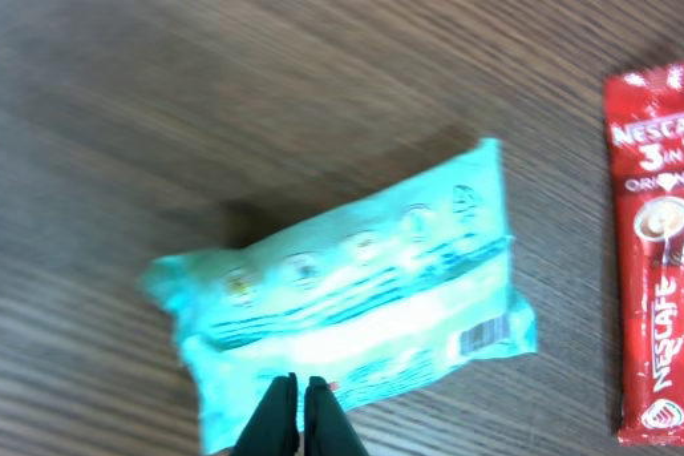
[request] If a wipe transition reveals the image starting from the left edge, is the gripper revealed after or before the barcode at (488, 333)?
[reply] before
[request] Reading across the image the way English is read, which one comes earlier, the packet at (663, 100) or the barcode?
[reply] the barcode
